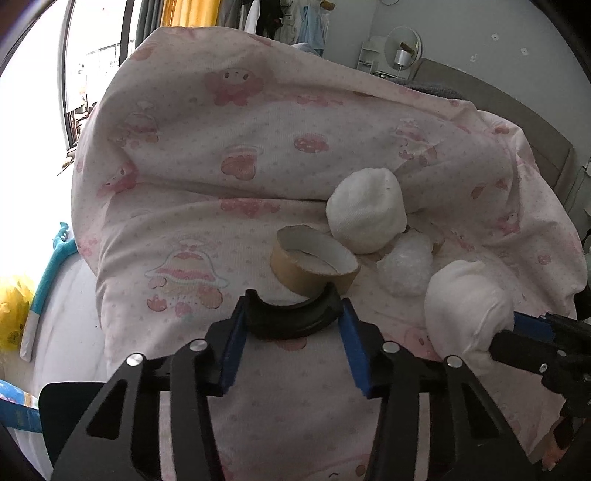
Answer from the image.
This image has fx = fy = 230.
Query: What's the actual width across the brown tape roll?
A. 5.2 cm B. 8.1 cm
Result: A. 5.2 cm
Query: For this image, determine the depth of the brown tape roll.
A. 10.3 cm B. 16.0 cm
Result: B. 16.0 cm
